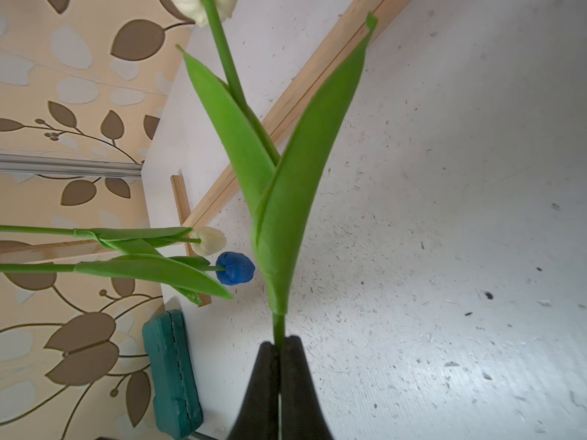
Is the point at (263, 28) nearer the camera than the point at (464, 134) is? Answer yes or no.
No.

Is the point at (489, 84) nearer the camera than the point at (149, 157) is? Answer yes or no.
Yes.

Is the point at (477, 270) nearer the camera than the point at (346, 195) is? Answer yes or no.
Yes.

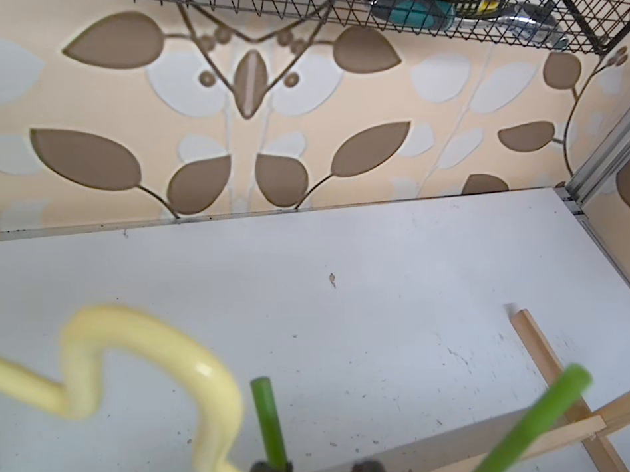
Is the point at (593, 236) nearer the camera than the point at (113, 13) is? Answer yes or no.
No.

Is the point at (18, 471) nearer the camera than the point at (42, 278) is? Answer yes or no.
Yes.

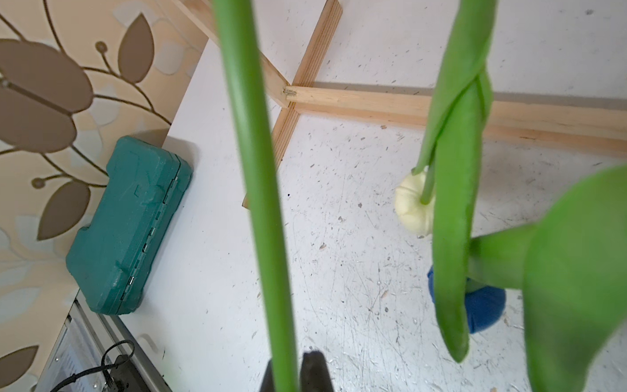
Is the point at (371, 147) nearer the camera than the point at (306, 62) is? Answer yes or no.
Yes.

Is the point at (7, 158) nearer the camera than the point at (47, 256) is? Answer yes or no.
Yes.

